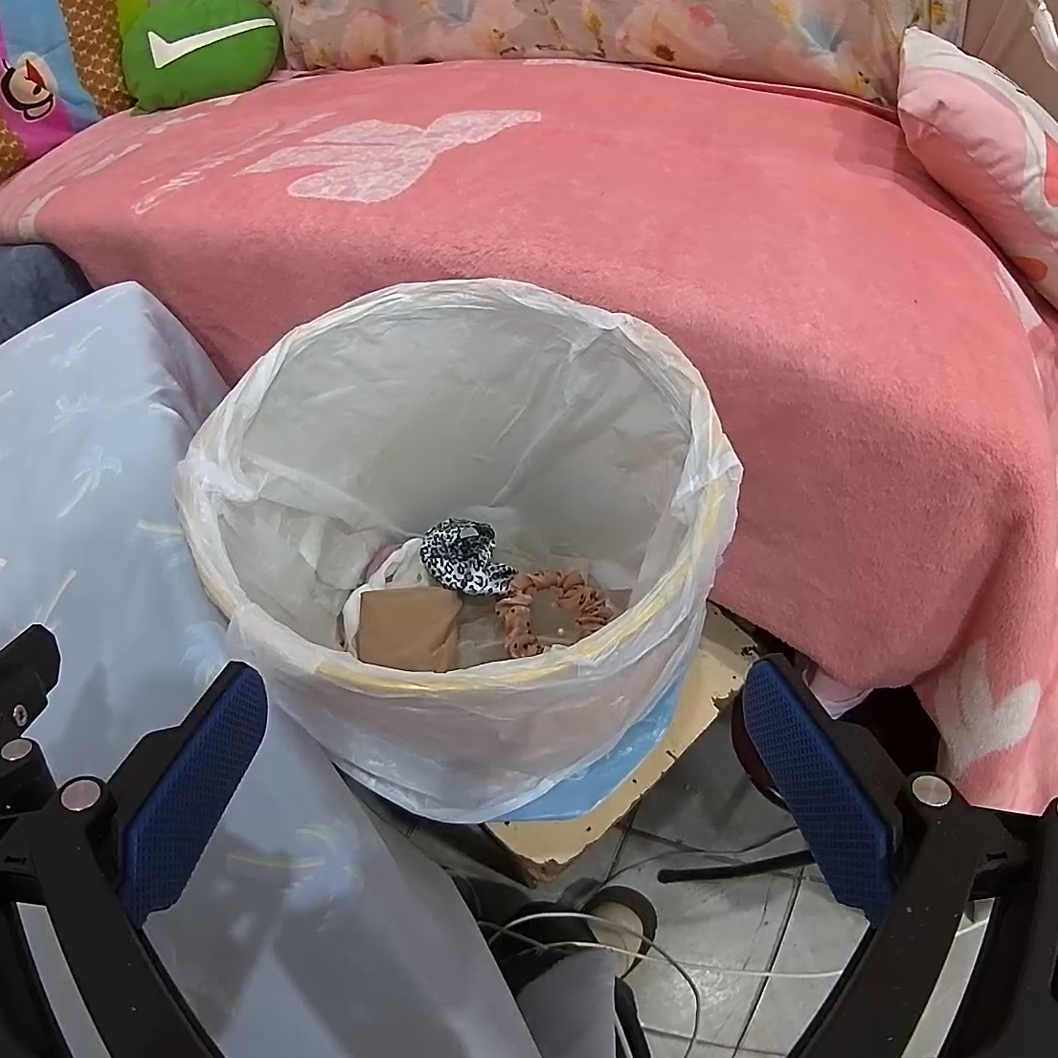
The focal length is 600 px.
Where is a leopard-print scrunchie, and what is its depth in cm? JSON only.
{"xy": [461, 555], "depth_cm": 40.5}
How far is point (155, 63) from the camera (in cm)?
78.7
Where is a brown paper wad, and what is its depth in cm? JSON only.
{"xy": [406, 628], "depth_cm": 36.6}
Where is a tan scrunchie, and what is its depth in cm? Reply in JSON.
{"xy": [556, 615], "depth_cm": 37.2}
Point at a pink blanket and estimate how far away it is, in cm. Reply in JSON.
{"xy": [694, 244], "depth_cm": 31.8}
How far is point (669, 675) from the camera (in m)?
0.23
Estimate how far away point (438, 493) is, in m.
0.43
